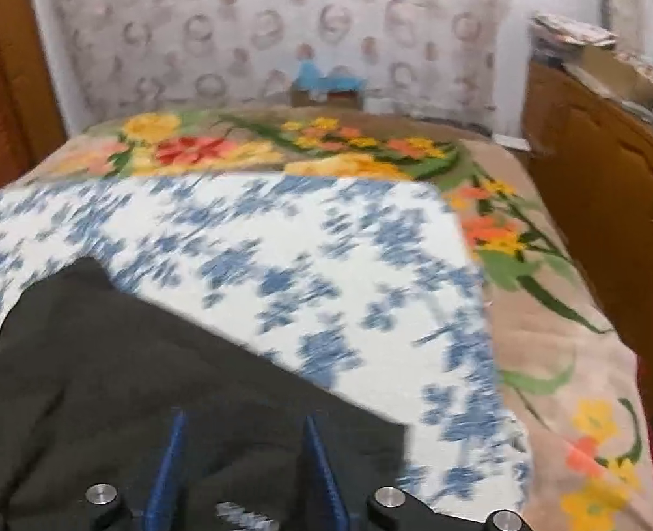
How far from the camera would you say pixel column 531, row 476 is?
383 millimeters.
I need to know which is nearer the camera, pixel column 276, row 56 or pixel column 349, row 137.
Pixel column 349, row 137.
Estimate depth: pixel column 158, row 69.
1772 millimeters.
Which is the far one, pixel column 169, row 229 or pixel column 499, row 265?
Pixel column 499, row 265.
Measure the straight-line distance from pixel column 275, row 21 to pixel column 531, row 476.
1930 millimeters.
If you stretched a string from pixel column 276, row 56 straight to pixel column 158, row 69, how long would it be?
608 millimeters.
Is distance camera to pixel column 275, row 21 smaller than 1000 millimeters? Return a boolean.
False
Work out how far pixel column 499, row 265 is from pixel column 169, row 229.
596 millimeters.
